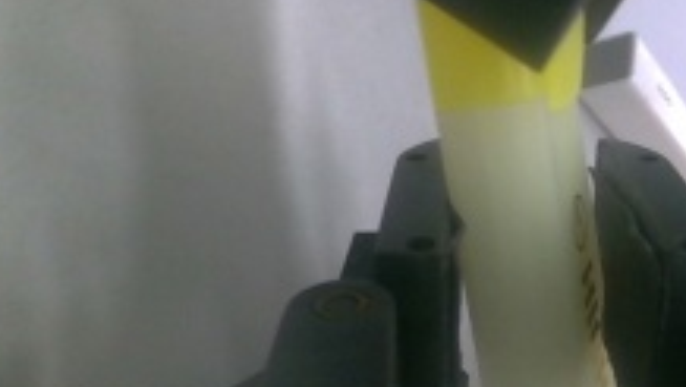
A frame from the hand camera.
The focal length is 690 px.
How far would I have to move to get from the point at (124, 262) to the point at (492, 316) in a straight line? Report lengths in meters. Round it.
0.05 m
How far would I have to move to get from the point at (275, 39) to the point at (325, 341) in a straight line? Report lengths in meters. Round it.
0.07 m
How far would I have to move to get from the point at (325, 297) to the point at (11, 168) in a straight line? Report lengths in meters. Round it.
0.04 m
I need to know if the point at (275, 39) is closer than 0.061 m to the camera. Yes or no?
No
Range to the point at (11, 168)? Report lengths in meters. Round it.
0.09 m
